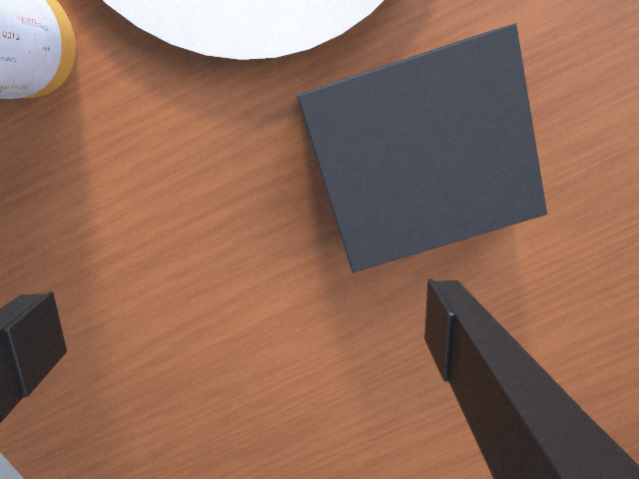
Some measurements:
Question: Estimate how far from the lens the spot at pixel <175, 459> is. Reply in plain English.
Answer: 32.9 cm.

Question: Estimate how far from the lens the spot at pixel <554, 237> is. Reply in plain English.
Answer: 28.6 cm.

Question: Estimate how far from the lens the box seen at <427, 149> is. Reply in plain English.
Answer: 21.9 cm.

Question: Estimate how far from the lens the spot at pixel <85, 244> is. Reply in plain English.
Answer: 27.8 cm.

